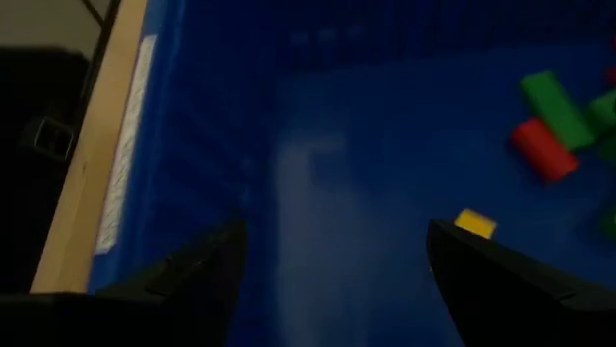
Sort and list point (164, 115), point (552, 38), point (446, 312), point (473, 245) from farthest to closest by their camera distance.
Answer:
point (552, 38) → point (446, 312) → point (164, 115) → point (473, 245)

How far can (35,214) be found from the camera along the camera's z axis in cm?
39.5

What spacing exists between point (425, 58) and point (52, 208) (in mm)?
497

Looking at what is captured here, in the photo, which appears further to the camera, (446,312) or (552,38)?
(552,38)

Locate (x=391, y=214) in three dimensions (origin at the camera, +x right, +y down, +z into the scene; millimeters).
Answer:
(85, 42, 332)

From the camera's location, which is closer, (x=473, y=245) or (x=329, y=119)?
(x=473, y=245)

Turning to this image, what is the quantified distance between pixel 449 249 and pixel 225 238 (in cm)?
6.2

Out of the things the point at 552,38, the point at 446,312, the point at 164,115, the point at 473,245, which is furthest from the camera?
the point at 552,38

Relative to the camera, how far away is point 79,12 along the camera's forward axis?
536 millimetres

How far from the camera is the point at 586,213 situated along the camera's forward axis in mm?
303

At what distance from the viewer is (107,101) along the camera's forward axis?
1.487 ft

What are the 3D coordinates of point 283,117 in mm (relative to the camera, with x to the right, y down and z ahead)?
(-29, -67, 393)

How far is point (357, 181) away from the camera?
35.2 cm

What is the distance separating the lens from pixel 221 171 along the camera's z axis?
0.836 ft

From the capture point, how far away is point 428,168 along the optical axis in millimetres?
345

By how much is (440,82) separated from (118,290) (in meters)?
0.397

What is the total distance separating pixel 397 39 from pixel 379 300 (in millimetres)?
287

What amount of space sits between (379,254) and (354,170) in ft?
0.303

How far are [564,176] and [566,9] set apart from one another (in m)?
0.182

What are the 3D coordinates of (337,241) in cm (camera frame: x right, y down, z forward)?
(2.9, 6.9, 33.0)

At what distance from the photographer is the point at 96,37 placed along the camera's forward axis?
0.508 meters

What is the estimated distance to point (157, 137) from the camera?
7.18 inches

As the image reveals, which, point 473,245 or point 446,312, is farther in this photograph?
point 446,312
